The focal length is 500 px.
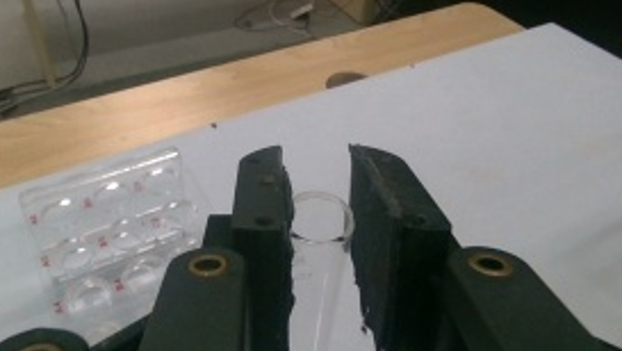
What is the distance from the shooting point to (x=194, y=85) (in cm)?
44.7

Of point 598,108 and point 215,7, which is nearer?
point 598,108

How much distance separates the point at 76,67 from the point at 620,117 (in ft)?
5.084

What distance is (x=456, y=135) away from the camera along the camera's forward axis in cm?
40.2

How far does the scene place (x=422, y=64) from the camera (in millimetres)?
470

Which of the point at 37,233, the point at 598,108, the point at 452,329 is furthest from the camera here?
the point at 598,108

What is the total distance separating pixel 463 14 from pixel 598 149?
26.1 cm

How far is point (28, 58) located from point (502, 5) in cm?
146.0

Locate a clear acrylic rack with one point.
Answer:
(108, 240)

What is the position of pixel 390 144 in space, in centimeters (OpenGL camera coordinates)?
(6.0, 2.3, -38.4)

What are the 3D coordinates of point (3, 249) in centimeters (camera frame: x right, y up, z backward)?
(-18.4, -4.4, -27.8)

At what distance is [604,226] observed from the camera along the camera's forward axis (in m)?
0.348

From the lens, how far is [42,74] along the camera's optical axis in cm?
152.7

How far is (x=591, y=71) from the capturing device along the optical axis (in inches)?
19.35

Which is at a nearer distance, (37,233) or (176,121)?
(37,233)

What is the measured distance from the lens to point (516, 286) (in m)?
0.071

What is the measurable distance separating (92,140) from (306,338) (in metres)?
0.322

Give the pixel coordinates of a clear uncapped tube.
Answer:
[320, 276]

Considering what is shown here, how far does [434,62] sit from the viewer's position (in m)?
0.476
